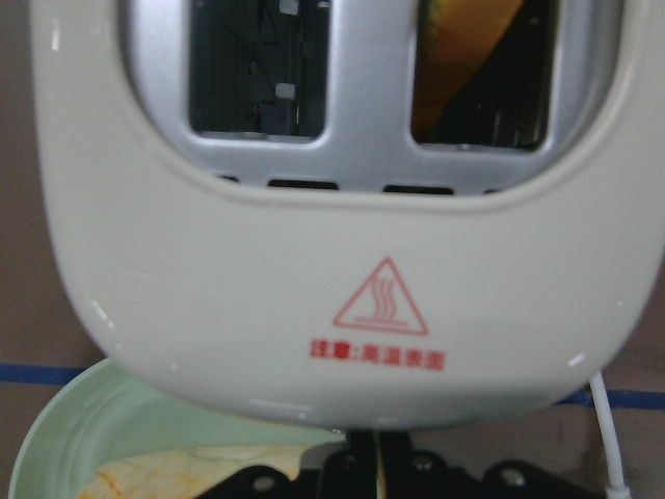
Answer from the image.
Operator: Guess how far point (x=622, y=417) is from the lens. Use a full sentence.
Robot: The camera sees point (x=622, y=417) at a depth of 260 millimetres.
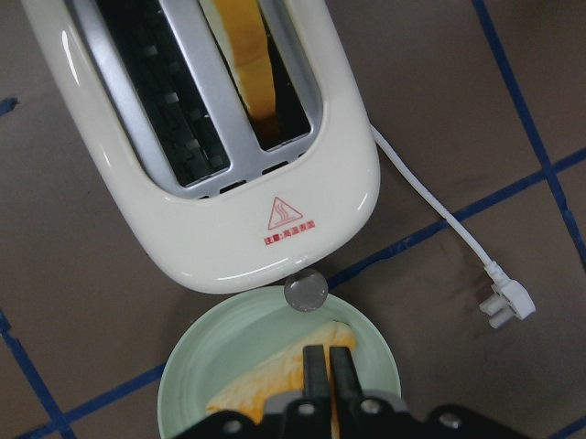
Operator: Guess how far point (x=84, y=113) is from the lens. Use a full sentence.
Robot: The camera sees point (x=84, y=113) at a depth of 189 millimetres.
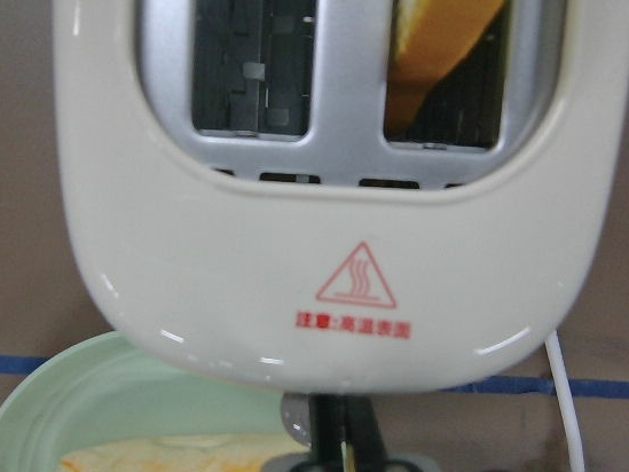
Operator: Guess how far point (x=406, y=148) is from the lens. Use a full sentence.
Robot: The camera sees point (x=406, y=148) at a depth of 118 millimetres.
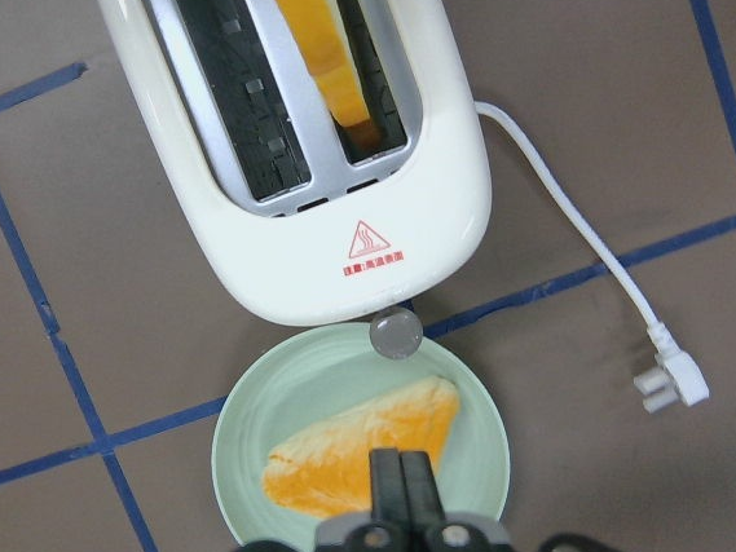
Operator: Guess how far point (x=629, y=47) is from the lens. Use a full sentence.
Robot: The camera sees point (x=629, y=47) at a depth of 381 millimetres.
